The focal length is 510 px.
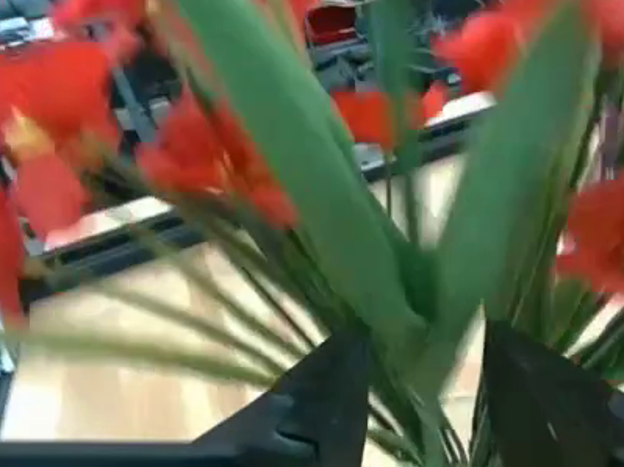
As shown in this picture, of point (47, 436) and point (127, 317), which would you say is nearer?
point (47, 436)

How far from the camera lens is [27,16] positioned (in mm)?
2229

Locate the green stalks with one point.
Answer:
[419,335]

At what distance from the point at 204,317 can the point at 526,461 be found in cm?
42.7

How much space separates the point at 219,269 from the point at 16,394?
20.1 cm

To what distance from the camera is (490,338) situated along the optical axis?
0.092m

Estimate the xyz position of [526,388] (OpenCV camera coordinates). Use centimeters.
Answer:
(3.4, 2.4, 7.4)

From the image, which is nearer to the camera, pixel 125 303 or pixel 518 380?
pixel 518 380

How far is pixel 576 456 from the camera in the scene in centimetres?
6.0

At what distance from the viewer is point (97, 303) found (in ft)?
1.770

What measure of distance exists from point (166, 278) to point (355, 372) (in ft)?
1.622

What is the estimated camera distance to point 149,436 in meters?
0.370

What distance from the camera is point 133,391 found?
41.3cm

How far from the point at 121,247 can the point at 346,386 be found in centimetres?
57.4

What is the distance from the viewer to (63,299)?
56.2cm

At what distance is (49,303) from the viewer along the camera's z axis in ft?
1.838

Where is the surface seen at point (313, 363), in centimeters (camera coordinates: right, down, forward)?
(0.0, 2.1, 8.1)
